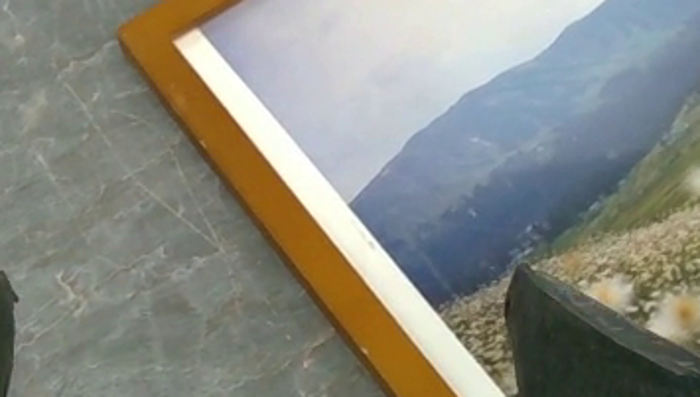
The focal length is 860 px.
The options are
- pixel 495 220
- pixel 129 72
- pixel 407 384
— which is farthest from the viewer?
pixel 129 72

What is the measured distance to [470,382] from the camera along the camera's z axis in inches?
14.29

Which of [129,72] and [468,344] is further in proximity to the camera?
[129,72]

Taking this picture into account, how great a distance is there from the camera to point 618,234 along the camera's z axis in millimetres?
395

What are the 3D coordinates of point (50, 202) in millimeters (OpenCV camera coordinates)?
(-145, 2, 400)

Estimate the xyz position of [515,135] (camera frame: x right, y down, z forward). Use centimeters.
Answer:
(7.8, -3.0, 41.5)

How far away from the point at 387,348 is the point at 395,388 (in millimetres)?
17

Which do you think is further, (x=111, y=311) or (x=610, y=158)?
(x=610, y=158)

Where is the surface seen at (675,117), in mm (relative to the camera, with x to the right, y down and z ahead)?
(153, -39, 420)

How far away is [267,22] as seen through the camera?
17.37 inches

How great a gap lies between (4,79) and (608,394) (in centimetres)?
39.1

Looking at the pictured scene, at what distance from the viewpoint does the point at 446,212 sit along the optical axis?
39.7cm

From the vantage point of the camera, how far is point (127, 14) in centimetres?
44.8

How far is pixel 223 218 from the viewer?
401mm

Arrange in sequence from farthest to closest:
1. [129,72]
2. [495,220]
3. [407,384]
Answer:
[129,72]
[495,220]
[407,384]

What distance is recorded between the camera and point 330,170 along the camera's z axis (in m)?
0.406

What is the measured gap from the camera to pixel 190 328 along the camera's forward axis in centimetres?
37.8

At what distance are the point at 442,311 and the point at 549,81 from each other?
0.431 feet

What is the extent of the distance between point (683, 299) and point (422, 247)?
11.3cm

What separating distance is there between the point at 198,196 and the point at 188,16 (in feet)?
0.322

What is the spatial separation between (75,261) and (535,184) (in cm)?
21.6

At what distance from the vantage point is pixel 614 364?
0.358 ft

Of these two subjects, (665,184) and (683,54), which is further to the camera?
(683,54)
